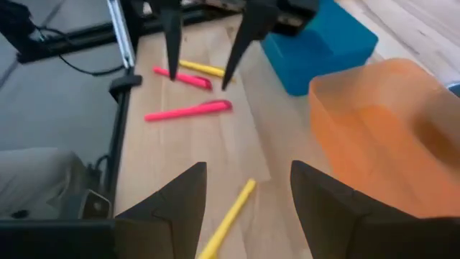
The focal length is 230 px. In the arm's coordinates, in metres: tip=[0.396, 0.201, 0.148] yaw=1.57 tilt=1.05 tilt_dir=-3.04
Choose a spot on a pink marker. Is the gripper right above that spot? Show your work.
Pink marker: pixel (219, 105)
Going straight down, the gripper lands at: (267, 250)
Offset right in the picture ≈ -0.051 m
Offset up in the picture ≈ 0.198 m
Picture right, in the arm's axes = (cos(yaw), sin(yaw)) = (cos(1.57), sin(1.57)) = (0.001, 1.000)
Picture up, in the arm's axes = (-sin(yaw), cos(yaw)) = (-1.000, 0.001)
Move = offset right * picture right + offset up * picture up = -0.051 * (0.001, 1.000) + 0.198 * (-1.000, 0.001) = (-0.198, -0.051) m
New position = tip + move = (0.396, 0.201) + (-0.198, -0.051) = (0.198, 0.150) m
Distance to move = sqrt((-0.198)^2 + (-0.051)^2) = 0.204 m
Lined up (within 0.02 m)? 0.204 >= 0.02, so no
